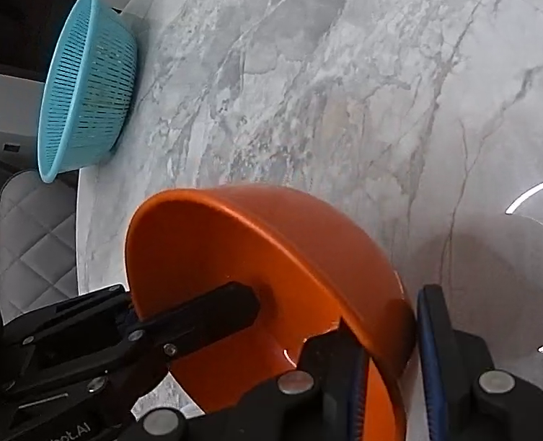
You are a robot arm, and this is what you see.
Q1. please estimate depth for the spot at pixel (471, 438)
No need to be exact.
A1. Roughly 6 cm.

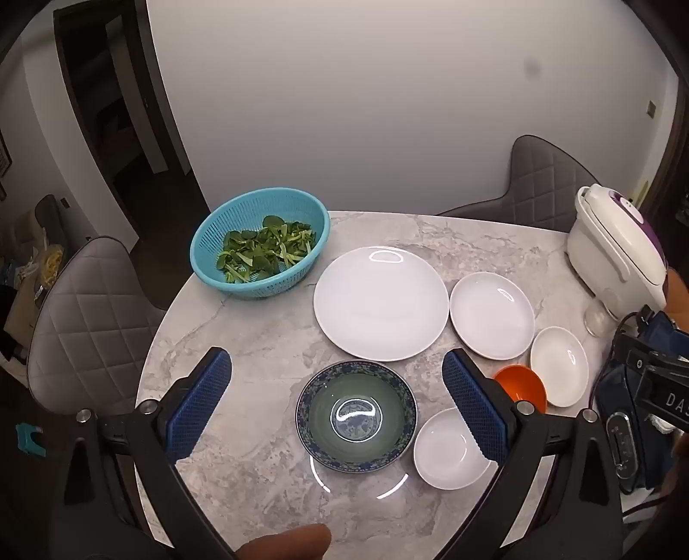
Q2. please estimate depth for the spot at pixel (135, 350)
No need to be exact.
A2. Roughly 56 cm.

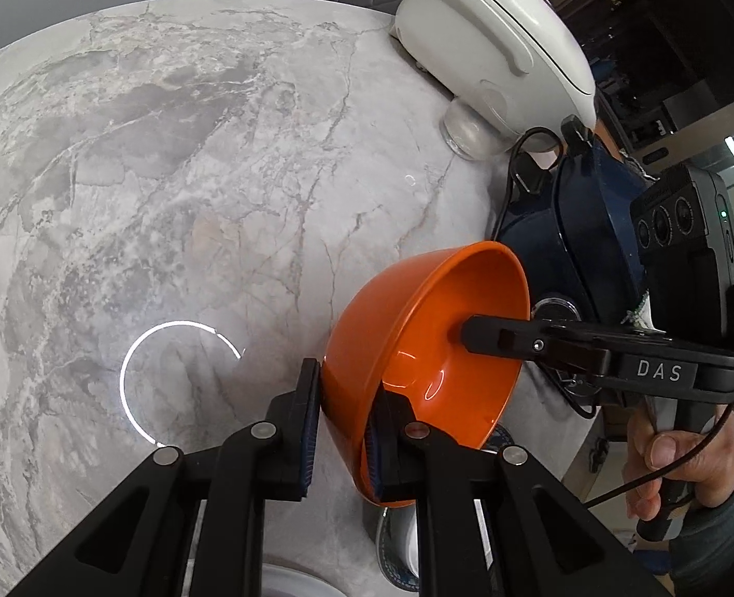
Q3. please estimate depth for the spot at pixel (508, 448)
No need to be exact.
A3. Roughly 7 cm.

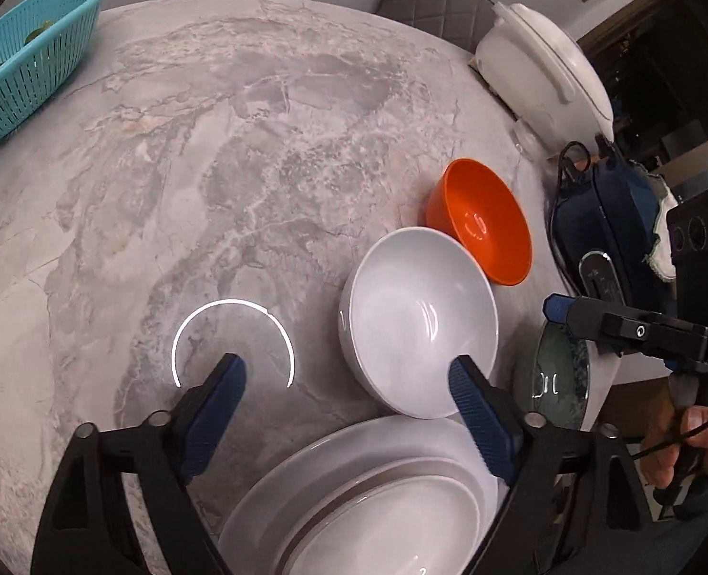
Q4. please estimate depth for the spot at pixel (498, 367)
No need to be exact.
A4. Roughly 25 cm.

